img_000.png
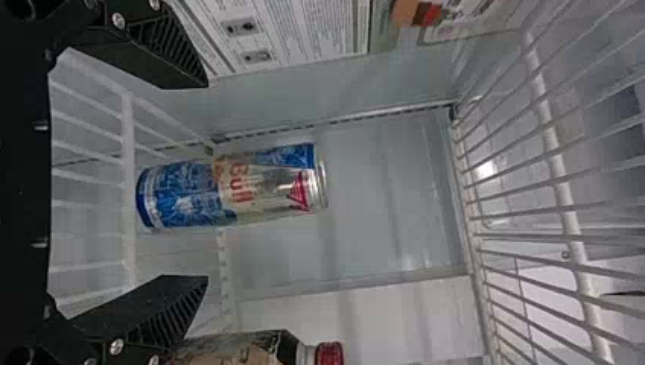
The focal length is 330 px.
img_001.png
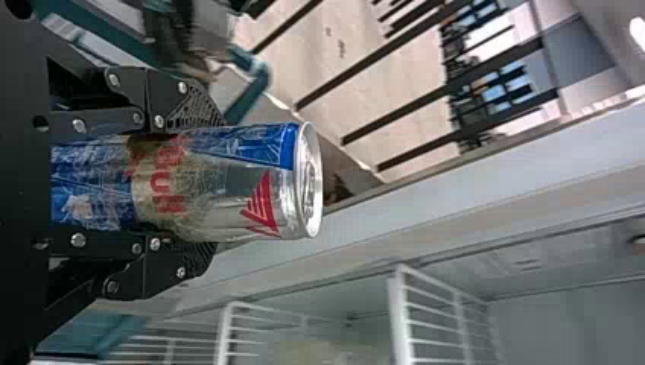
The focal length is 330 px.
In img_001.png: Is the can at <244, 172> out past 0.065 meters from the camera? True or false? true
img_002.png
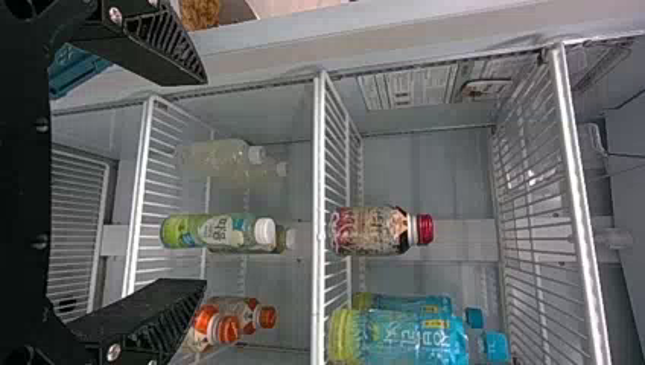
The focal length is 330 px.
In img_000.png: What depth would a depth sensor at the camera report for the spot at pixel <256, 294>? 0.387 meters
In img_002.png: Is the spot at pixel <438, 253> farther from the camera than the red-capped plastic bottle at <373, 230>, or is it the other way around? the spot at pixel <438, 253>
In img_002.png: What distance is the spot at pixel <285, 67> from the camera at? 0.459 meters
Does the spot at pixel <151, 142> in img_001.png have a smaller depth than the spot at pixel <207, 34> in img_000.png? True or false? true
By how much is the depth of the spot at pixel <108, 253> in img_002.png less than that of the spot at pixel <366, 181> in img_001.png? 0.713 meters
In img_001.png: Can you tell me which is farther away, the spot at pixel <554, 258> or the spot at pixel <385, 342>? the spot at pixel <385, 342>
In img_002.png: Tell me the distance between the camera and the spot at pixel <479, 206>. 0.681 meters
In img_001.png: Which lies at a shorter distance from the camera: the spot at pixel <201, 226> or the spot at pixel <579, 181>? the spot at pixel <201, 226>
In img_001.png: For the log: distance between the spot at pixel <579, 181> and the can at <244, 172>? 0.222 meters
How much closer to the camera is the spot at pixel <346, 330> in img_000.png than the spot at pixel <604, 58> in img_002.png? 0.066 meters
